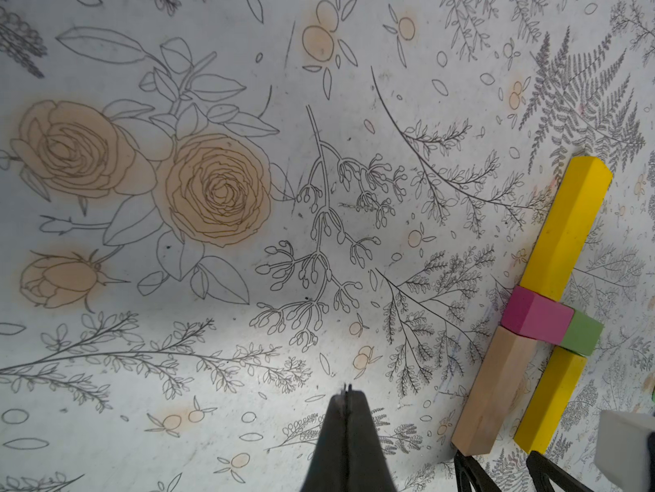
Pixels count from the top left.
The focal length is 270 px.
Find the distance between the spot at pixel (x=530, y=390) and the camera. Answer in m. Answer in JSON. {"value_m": 0.244}
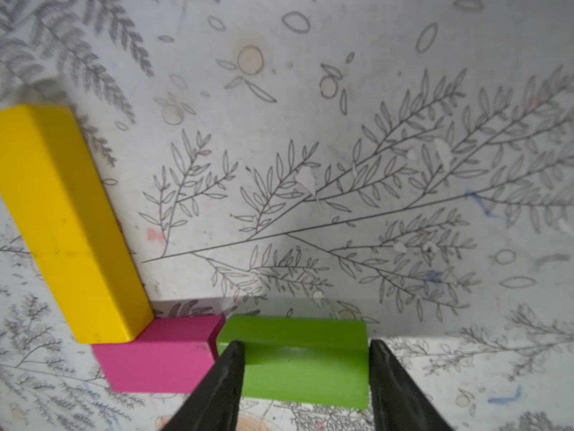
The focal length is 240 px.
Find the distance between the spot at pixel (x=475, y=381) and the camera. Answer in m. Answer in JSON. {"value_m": 0.097}
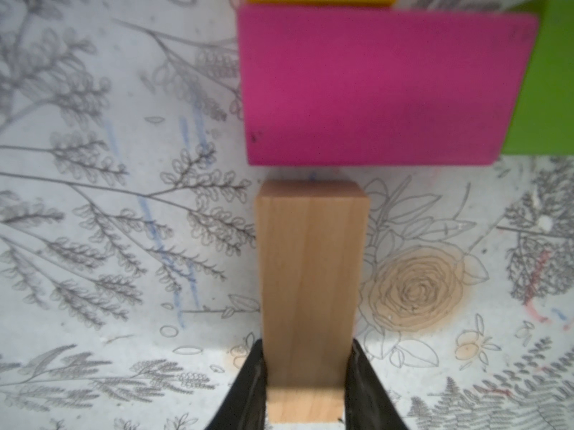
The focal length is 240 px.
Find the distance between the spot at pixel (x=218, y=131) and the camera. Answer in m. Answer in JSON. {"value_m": 0.068}
